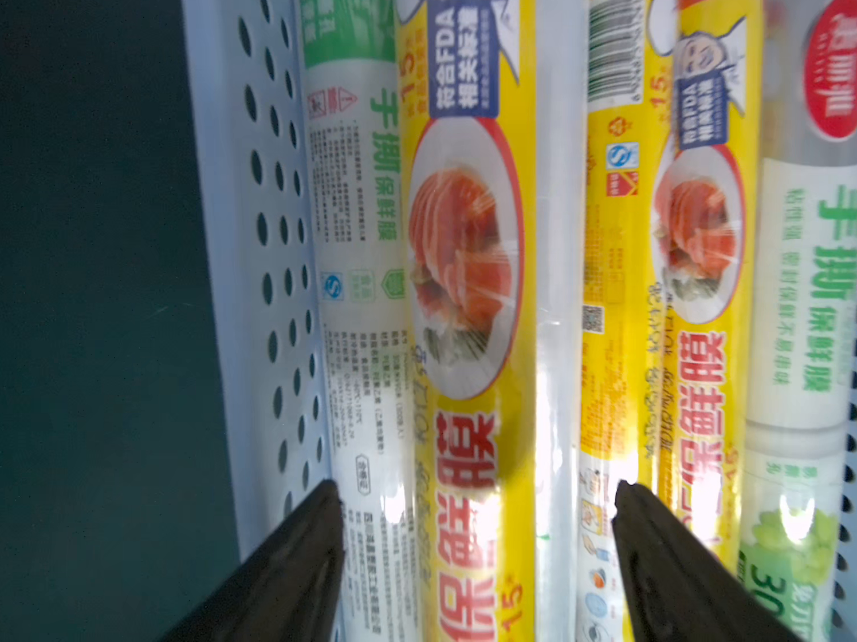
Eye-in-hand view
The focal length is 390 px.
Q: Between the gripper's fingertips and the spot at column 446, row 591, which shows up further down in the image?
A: The spot at column 446, row 591.
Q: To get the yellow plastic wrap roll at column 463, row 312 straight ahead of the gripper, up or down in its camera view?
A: Up.
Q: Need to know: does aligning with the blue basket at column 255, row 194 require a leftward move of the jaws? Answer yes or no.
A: Yes.
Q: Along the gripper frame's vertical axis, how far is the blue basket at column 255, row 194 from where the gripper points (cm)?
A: 6.4 centimeters up.
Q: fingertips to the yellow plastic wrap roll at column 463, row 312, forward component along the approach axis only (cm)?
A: 2.6 centimeters.
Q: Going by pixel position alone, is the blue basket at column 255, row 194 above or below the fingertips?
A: Above.
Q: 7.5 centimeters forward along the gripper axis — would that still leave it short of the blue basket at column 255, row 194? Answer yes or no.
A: No.
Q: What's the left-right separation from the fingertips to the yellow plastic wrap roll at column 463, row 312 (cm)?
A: 0.5 centimeters to the left.
